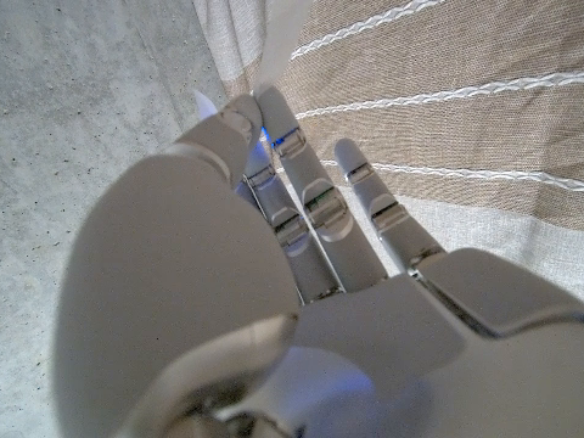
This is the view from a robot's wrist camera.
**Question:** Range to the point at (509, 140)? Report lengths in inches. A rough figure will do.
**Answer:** Estimated at 14 inches.

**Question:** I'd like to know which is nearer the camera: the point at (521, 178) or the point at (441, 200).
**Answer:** It looks like the point at (521, 178) is nearer.

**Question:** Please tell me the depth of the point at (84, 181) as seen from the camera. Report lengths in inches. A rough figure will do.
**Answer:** The camera is 23 inches from the point at (84, 181).

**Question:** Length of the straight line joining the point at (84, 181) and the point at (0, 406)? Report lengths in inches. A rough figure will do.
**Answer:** Just about 19 inches.

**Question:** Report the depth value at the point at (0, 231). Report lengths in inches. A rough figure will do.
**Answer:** It's 20 inches away.

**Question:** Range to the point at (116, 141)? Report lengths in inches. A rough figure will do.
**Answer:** Roughly 24 inches from the viewpoint.

